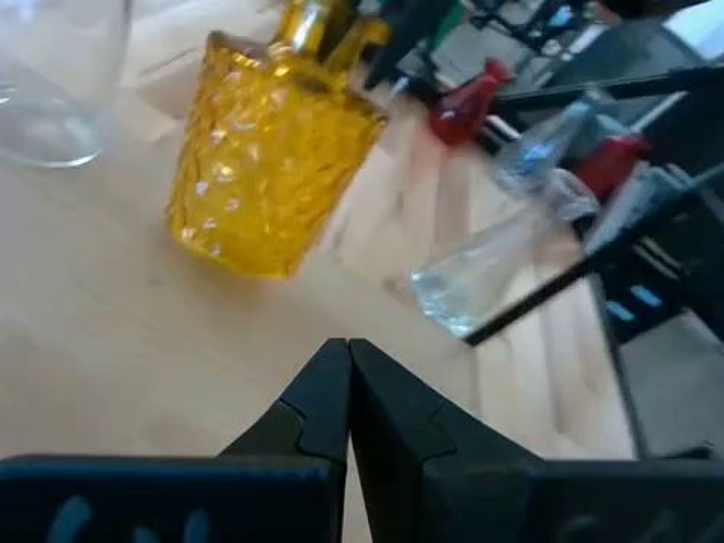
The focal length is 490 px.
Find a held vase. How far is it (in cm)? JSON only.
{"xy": [272, 151], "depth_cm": 17.2}
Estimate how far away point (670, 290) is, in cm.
70.6
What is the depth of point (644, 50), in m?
2.118
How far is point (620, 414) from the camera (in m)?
0.427
